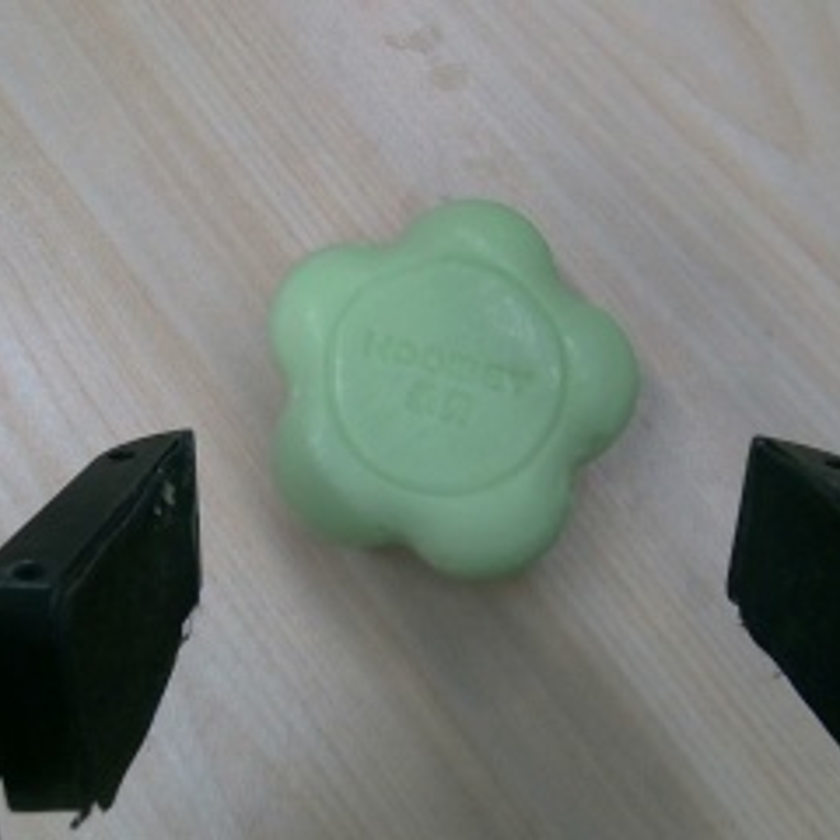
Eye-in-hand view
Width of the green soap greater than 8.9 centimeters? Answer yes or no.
No.

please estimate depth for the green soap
12.3 centimeters.

